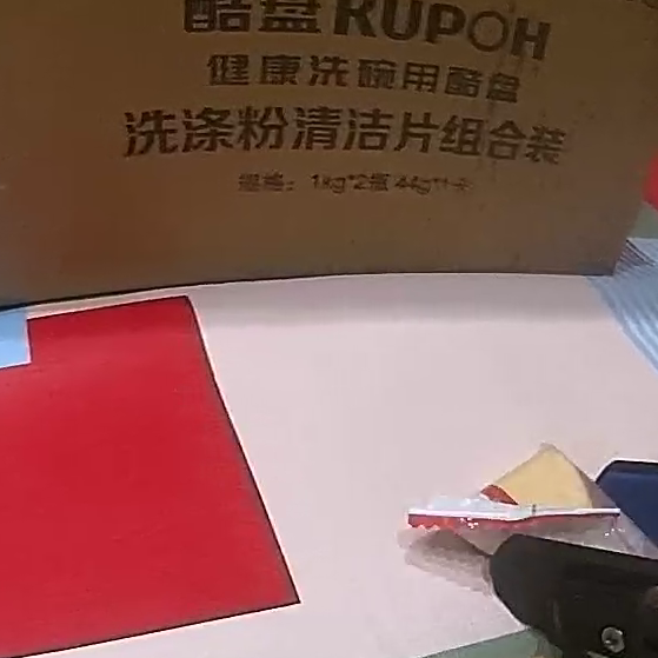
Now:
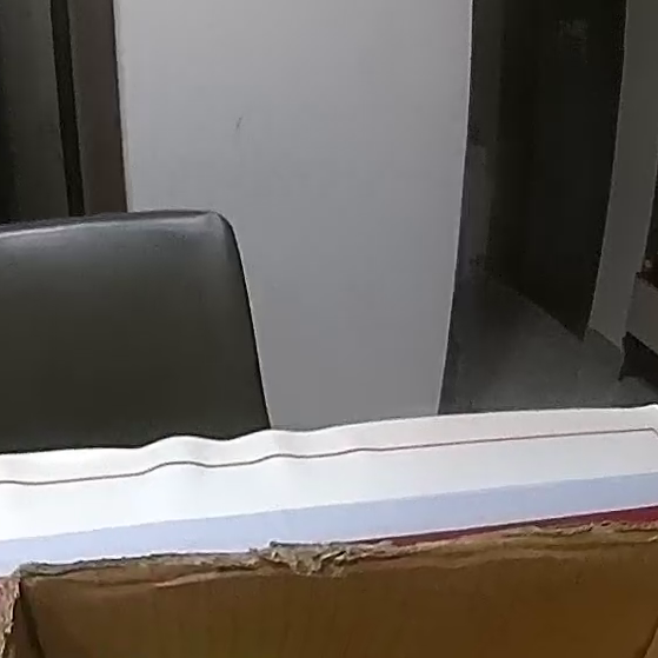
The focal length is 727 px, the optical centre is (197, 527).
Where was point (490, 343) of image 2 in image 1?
hidden
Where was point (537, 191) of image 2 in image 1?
out of view
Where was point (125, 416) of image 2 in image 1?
hidden
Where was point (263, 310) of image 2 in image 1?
hidden
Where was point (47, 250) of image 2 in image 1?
out of view
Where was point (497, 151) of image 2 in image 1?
out of view
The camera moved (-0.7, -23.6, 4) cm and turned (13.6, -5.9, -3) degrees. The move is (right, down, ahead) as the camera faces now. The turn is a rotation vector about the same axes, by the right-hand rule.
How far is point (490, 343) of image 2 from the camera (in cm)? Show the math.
Match in image 1: hidden, so can't triangulate
Depth ≈ 246.1 cm
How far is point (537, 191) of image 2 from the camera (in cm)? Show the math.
Match in image 1: out of view, so can't triangulate
Depth ≈ 265.4 cm
